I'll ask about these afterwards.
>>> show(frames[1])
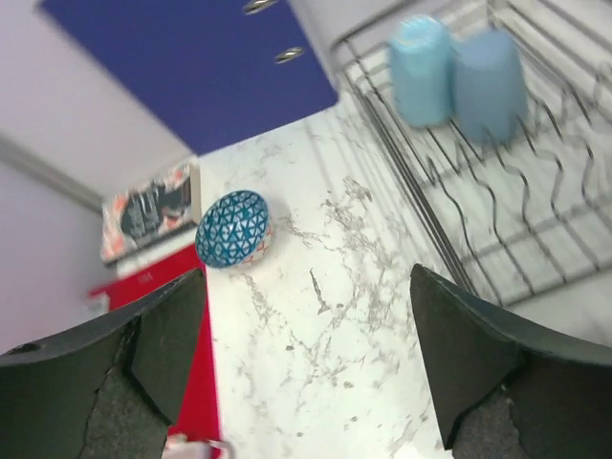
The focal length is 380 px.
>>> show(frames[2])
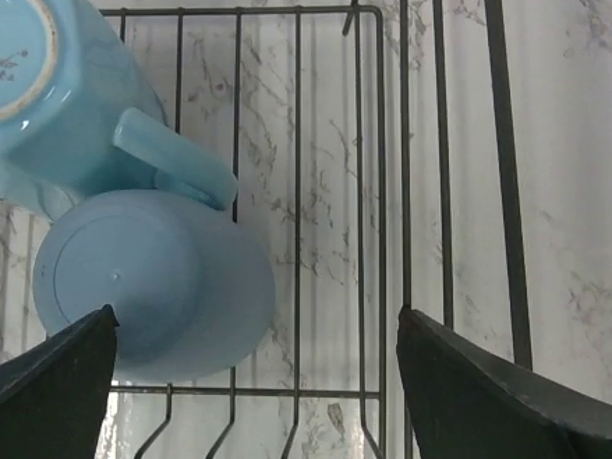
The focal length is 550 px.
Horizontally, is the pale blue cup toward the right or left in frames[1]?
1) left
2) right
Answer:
2
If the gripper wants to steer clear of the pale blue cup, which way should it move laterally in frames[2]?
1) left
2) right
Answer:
2
